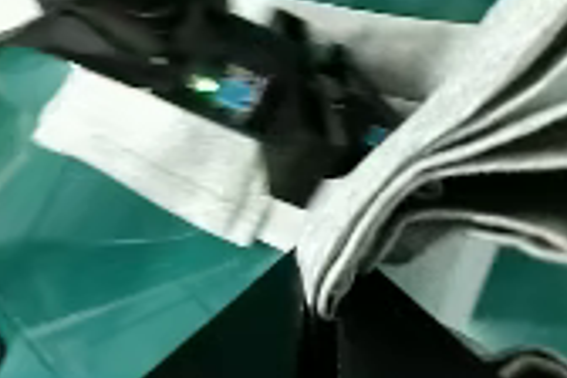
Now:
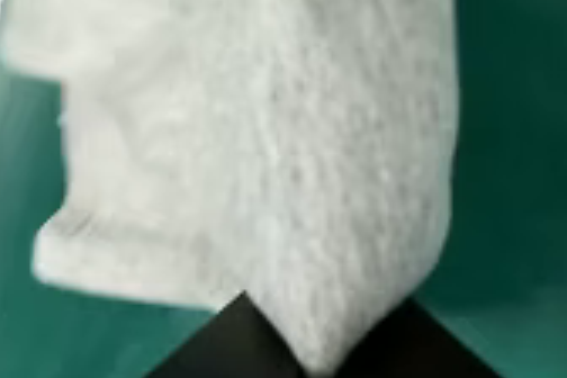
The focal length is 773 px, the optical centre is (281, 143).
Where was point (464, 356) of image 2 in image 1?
on the gripper
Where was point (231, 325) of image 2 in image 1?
on the gripper
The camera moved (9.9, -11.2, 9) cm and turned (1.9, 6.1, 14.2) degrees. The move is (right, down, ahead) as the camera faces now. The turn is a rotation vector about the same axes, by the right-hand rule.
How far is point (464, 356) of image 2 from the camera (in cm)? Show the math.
Match in image 1: it moves with the camera, so can't triangulate
Depth by eye ≈ 11.0 cm
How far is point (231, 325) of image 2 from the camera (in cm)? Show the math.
Match in image 1: it moves with the camera, so can't triangulate
Depth by eye ≈ 12.3 cm
